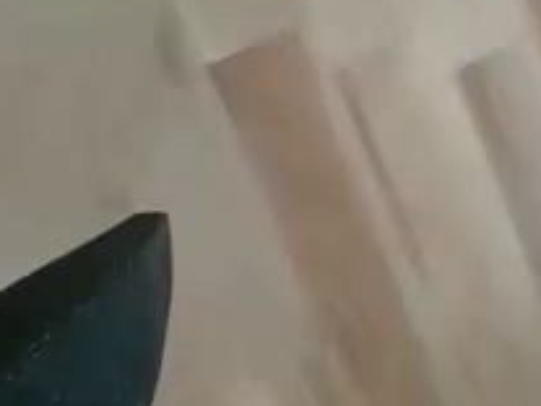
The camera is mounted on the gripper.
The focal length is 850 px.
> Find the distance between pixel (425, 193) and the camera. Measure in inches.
13.4 inches
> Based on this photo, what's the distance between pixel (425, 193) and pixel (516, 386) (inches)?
3.8 inches
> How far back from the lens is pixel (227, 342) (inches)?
12.9 inches
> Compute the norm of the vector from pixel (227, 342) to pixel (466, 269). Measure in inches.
4.0 inches
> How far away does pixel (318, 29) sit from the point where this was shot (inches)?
12.5 inches
